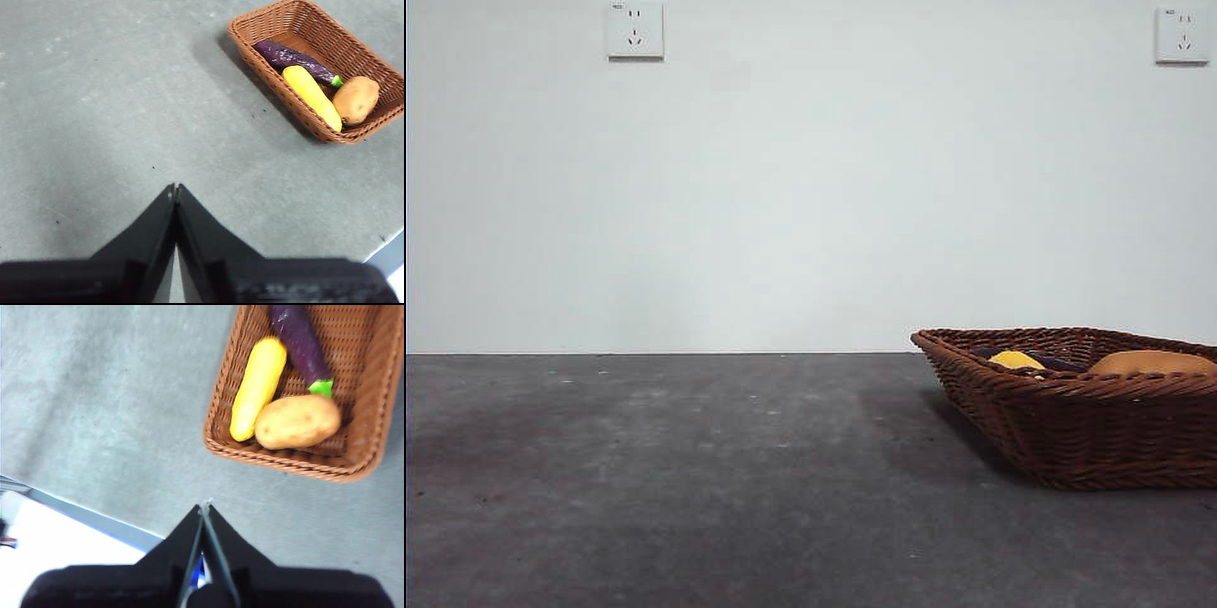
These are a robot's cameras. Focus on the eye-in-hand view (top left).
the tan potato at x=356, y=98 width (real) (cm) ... 8
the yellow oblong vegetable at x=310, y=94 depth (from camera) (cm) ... 51
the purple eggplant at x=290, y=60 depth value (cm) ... 57
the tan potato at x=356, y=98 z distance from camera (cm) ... 51
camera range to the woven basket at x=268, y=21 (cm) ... 63
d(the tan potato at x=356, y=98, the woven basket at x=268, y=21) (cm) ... 22
